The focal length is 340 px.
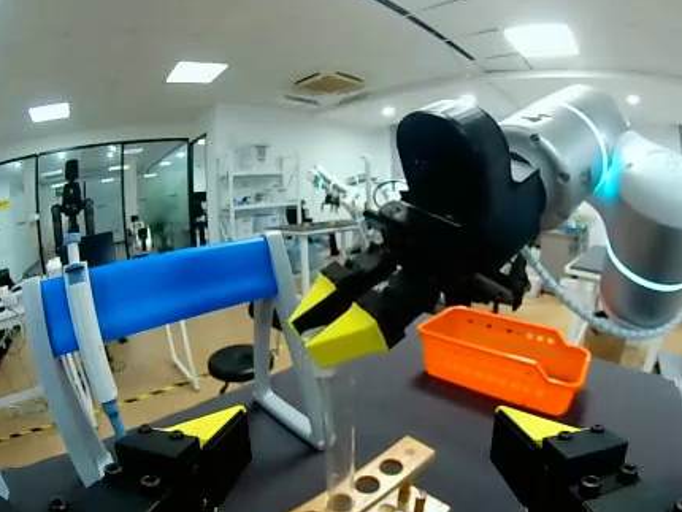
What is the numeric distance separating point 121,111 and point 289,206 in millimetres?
3138

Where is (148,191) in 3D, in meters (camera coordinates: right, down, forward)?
(-3.290, -1.170, 5.013)

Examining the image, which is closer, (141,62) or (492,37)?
(492,37)

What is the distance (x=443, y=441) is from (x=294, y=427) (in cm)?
20.5

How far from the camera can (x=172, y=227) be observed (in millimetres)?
5355

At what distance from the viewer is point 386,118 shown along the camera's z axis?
5.749m

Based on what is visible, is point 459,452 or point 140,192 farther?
point 140,192

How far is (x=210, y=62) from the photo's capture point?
2998 mm

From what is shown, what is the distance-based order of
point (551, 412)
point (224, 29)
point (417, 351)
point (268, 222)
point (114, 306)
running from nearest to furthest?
point (114, 306) → point (551, 412) → point (417, 351) → point (224, 29) → point (268, 222)

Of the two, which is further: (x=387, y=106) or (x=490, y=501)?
(x=387, y=106)

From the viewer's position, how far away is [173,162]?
525.3 centimetres

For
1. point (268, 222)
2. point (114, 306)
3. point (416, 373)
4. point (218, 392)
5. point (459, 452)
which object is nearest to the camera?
point (114, 306)

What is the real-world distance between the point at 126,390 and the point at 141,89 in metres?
3.565

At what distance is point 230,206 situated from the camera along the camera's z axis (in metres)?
4.332

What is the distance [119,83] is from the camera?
116.78 inches

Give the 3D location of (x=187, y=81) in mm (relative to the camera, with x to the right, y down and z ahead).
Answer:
(-1847, -2112, 3343)

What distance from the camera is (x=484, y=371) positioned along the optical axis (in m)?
0.472

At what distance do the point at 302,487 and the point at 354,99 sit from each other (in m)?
4.957

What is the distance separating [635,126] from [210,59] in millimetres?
5755

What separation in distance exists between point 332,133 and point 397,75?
86.69 inches

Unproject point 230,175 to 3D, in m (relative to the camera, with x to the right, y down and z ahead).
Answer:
(-1.500, -1.114, 4.328)

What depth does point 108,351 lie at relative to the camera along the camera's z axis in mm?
2269

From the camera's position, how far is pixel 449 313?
24.70 inches
